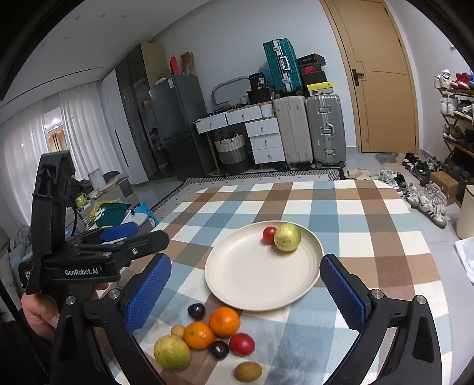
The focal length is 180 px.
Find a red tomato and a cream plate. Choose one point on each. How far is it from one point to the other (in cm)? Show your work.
Red tomato: at (269, 235), depth ~ 32.9 cm
Cream plate: at (251, 278), depth ~ 27.9 cm
Difference in the image plane ~ 7.2 cm
Depth difference = 32.9 - 27.9 = 5.0 cm
Distance = sqrt(difference in the image plane**2 + depth difference**2) = sqrt(7.2**2 + 5.0**2) = 8.8 cm
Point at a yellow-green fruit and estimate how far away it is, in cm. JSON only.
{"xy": [287, 237], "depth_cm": 28.4}
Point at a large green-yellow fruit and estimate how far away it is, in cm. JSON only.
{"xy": [171, 352], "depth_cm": 14.6}
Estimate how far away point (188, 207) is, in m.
0.58
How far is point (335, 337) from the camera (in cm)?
15.8
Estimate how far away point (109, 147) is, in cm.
271.3
